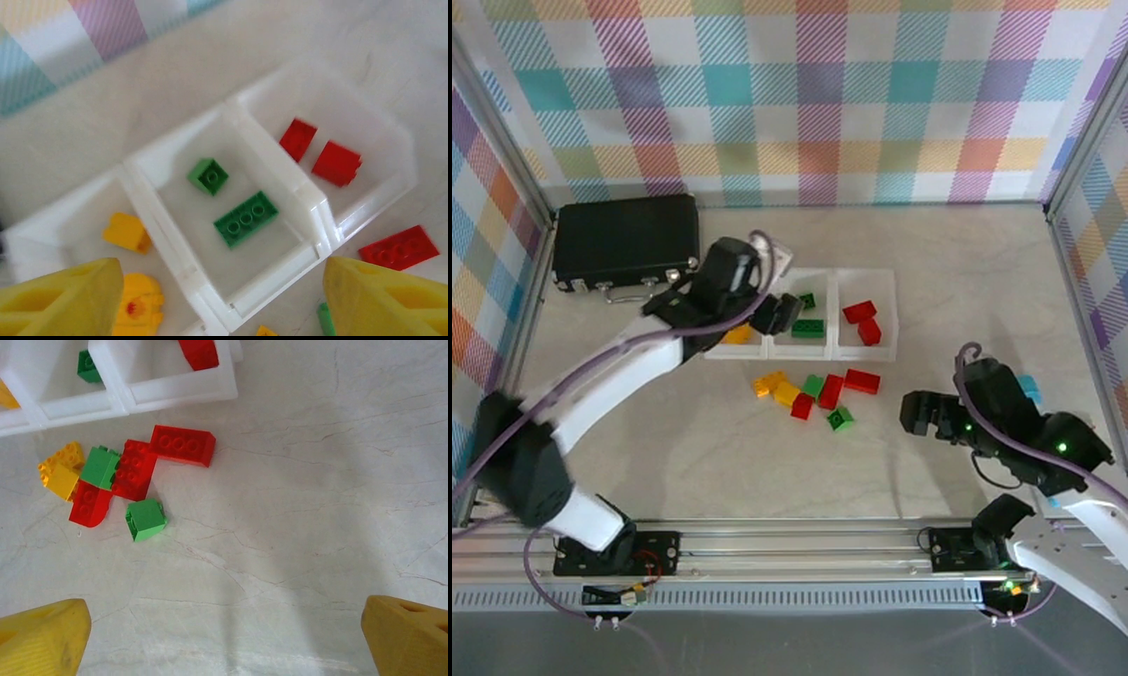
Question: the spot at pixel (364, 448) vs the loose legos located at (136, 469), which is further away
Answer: the loose legos located at (136, 469)

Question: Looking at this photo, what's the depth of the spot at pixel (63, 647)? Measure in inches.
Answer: 3.1 in

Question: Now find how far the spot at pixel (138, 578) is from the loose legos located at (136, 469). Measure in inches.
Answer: 4.6 in

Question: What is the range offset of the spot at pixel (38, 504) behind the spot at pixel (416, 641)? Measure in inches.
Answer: 11.3 in

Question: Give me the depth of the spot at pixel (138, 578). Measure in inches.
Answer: 11.6 in

